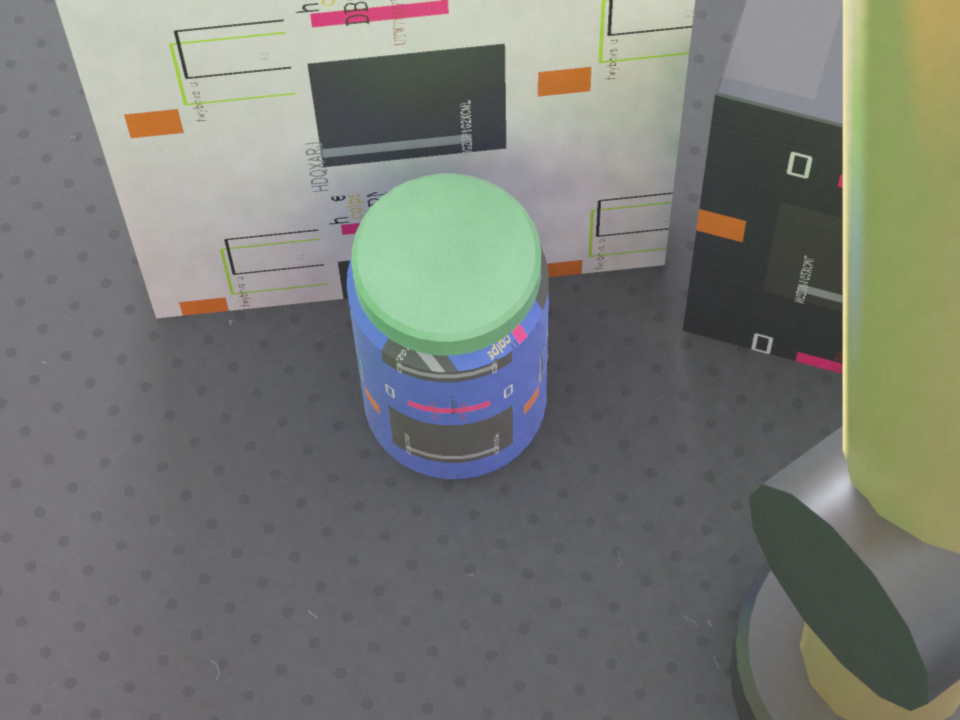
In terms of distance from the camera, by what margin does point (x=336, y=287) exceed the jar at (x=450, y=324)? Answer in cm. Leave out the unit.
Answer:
13.0
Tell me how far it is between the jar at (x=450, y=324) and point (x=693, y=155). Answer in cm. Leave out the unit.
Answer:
20.4
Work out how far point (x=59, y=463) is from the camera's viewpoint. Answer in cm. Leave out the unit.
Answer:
89.9
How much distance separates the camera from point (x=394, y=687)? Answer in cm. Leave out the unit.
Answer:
85.8
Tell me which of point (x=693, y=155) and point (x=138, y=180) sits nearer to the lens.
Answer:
point (x=138, y=180)
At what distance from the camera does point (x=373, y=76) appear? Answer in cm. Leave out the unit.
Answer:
78.3
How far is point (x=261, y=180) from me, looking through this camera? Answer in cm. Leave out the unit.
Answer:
83.7
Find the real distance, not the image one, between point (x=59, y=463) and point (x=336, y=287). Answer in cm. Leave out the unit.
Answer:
12.5
